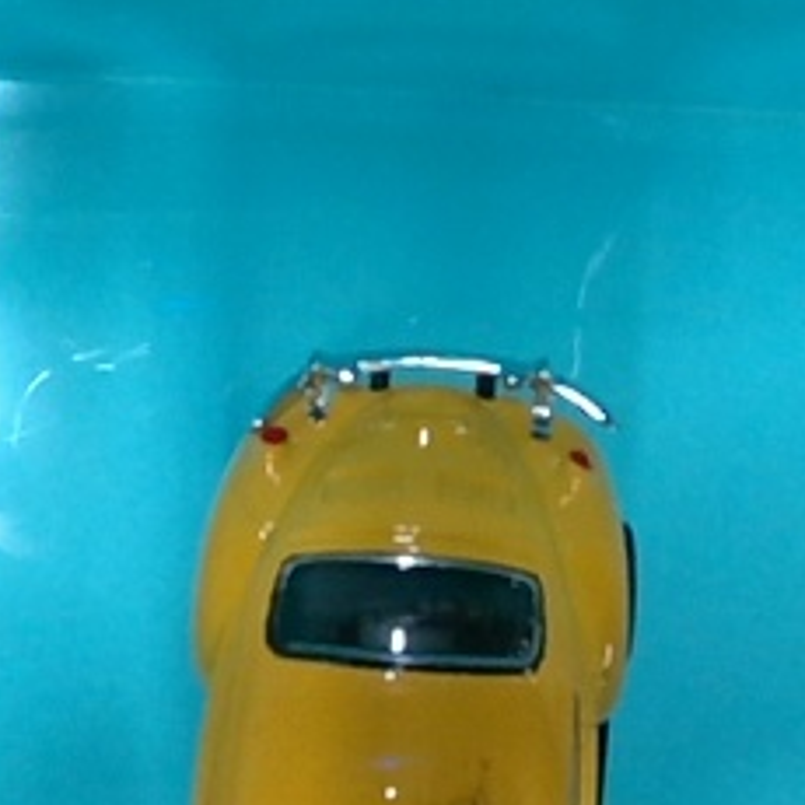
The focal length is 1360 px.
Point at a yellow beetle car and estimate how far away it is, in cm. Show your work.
Location: (418, 547)
Edge pixels: (201, 772), (595, 795)
Span in the image = √((595 − 201)² + (795 − 772)²) = 395 px
Actual span ≈ 4.1 cm
Distance = focal length × actual span / span in the image = 1360 × 4.1 / 395 = 14.1 cm
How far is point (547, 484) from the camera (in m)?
0.153
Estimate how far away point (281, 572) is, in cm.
14.3
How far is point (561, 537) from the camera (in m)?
0.152
